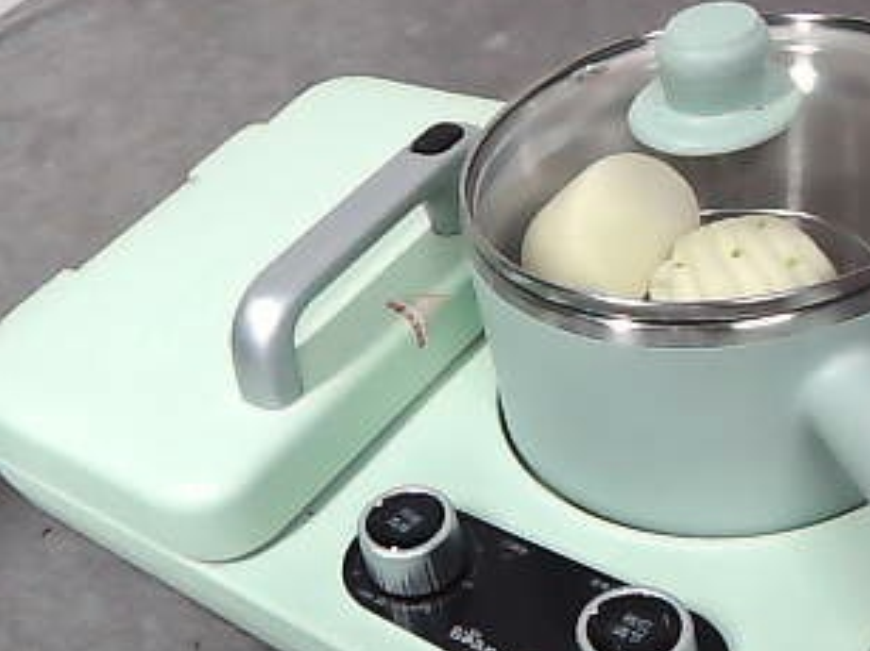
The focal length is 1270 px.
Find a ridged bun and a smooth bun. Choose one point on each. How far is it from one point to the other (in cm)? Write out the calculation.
Ridged bun: at (743, 258), depth ~ 39.2 cm
Smooth bun: at (607, 219), depth ~ 42.5 cm
Difference in the image plane ~ 3.9 cm
Depth difference = 42.5 - 39.2 = 3.3 cm
Straight-line distance = sqrt(difference in the image plane**2 + depth difference**2) = sqrt(3.9**2 + 3.3**2) = 5.1 cm
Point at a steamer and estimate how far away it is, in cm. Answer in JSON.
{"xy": [695, 408], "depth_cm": 36.9}
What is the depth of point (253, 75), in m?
0.83
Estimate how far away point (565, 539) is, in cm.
42.1
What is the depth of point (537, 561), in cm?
41.4
